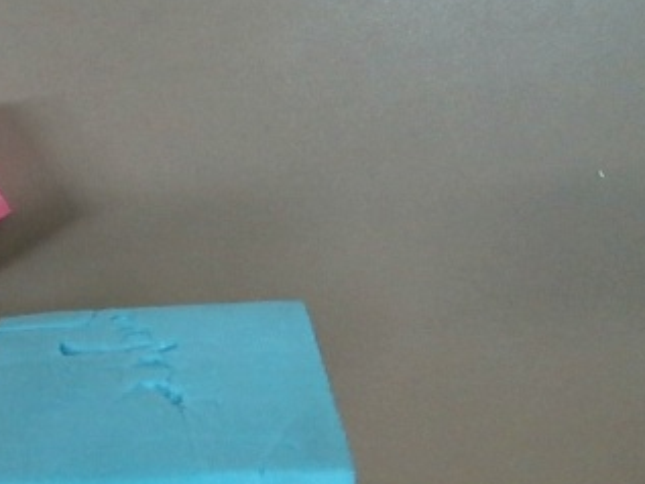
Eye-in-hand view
(1) Estimate how far from the lens the point at (338,118) is. Answer in centimetres.
Solution: around 36.8 cm
(2) Report the point-to-point distance between the point at (440,33) and the point at (17,11). Answer in centimetres.
Solution: around 19.5 cm
(3) Could you work out the distance between the point at (190,448) and the point at (31,373)? Answer in centimetres.
Solution: around 3.7 cm
(4) How far does the camera sit from the point at (440,33)? Answer in centimetres.
Solution: around 36.5 cm
